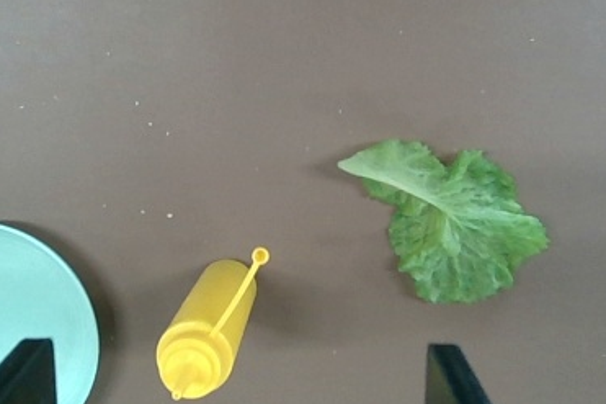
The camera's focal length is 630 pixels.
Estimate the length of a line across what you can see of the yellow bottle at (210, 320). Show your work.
Physical size ≈ 4.4 cm
Opposite edges: (179, 310), (243, 331)
Size in pixels = √((243 − 179)² + (331 − 310)²) = 67 px
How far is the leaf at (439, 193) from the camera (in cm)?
50.4
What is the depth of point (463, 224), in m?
0.49
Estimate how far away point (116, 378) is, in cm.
53.7
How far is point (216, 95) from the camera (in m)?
0.51
